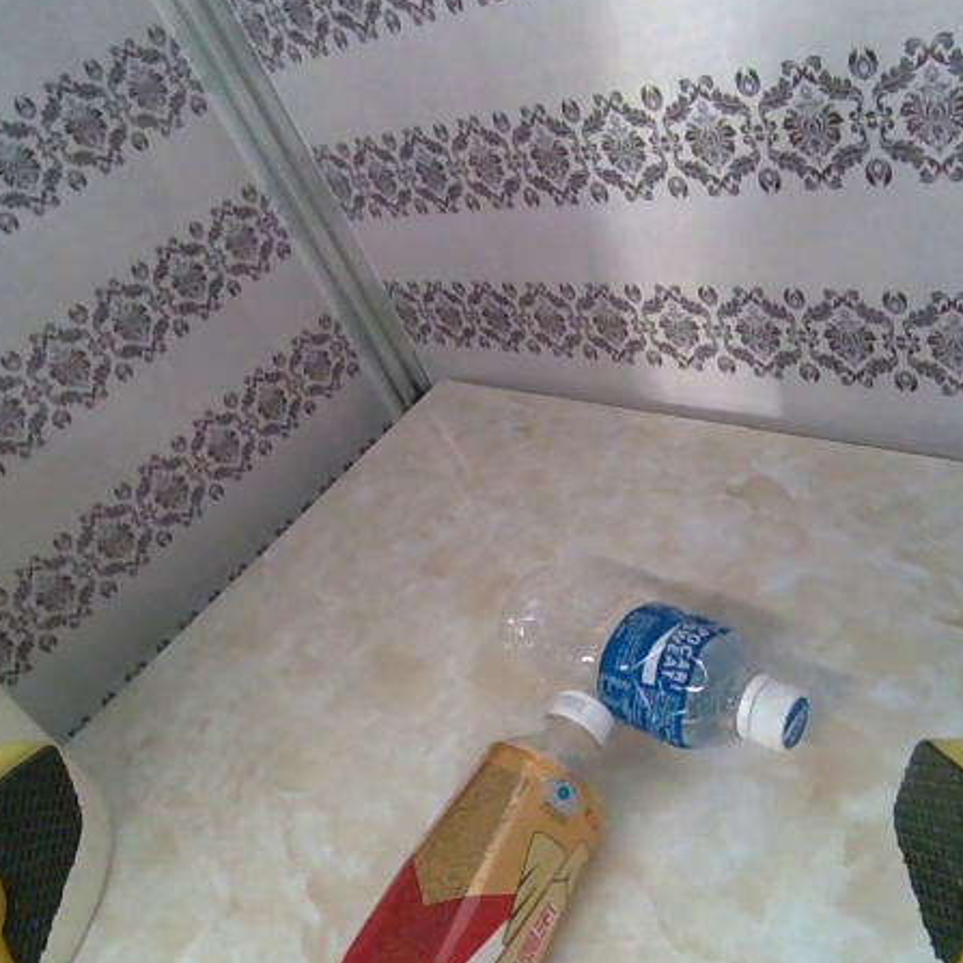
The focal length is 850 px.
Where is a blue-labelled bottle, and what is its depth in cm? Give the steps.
Position in the image: (673, 675)
Edges: (628, 725), (682, 608)
Size in pixels = sqrt((682 - 628)^2 + (725 - 608)^2) = 129 px
Real size: about 6.3 cm
Depth = focal length * real size / size in pixels = 850 * 6.3 / 129 = 41.5 cm
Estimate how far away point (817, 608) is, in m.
0.456
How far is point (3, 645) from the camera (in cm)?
64.4
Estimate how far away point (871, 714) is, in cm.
40.0
